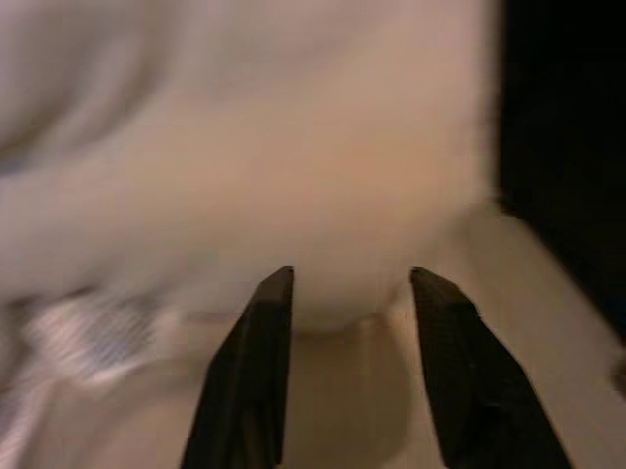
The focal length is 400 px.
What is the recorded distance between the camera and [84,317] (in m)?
0.141

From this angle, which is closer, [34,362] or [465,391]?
[465,391]

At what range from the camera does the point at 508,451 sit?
0.063 metres

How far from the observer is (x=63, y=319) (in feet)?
0.454

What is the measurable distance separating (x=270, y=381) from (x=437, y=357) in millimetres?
36

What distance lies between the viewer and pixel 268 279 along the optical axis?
0.097 metres

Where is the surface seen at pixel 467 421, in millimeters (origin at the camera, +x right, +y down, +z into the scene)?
(27, 34, 70)

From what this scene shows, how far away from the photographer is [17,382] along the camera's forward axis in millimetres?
131

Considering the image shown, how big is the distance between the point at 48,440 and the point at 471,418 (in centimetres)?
13.3

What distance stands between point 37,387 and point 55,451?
0.84 inches

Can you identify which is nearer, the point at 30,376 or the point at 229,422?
the point at 229,422

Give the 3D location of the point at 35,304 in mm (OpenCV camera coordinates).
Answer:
(-94, 25, 134)

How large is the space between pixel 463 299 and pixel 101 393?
0.412ft

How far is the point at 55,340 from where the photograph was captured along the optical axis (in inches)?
5.39

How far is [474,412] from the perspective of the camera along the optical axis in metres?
0.068

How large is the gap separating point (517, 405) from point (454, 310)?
0.073 ft

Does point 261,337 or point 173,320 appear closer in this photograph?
point 261,337

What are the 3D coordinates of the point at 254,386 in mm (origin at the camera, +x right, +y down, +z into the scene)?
(-10, 27, 69)

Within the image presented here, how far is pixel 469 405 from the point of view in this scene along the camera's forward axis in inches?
2.70

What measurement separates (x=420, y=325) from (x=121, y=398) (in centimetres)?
10.9

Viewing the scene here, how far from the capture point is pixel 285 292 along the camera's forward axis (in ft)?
0.303
